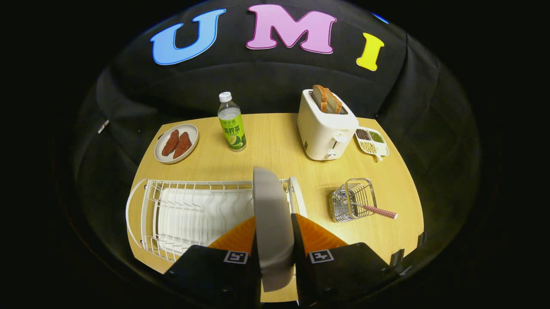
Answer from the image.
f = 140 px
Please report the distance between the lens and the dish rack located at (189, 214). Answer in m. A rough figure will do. 0.28 meters
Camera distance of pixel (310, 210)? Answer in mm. 323 millimeters
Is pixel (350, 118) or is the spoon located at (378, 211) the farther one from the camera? pixel (350, 118)
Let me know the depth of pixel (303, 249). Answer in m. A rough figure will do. 0.08 meters
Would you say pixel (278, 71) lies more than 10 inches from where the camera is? yes
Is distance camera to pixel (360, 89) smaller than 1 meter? yes
